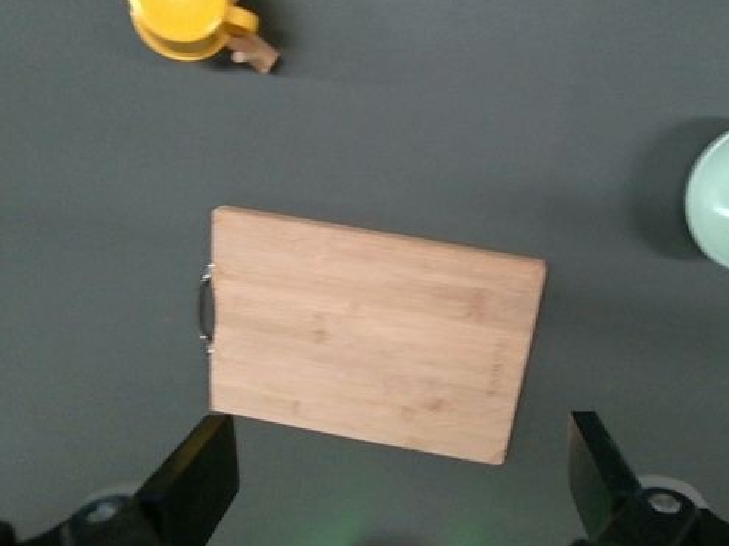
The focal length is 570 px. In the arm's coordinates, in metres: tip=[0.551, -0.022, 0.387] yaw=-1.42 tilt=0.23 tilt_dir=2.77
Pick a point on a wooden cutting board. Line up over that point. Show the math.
Wooden cutting board: pixel (370, 333)
Spot straight below the gripper: (475, 182)
Gap right in the picture ~ -0.108 m
Gap up in the picture ~ -0.154 m
Picture right, in the arm's axes = (cos(yaw), sin(yaw)) = (cos(-1.42), sin(-1.42)) = (0.150, -0.989)
Picture up, in the arm's axes = (-sin(yaw), cos(yaw)) = (0.989, 0.150)
Move = gap right * picture right + gap up * picture up = -0.108 * (0.150, -0.989) + (-0.154) * (0.989, 0.150) = (-0.169, 0.084) m
Target = tip + move = (0.551, -0.022) + (-0.169, 0.084) = (0.382, 0.062) m
Distance to move = sqrt((-0.169)**2 + 0.084**2) = 0.189 m
Lined up before the move (within 0.02 m)? 0.189 >= 0.02, so no
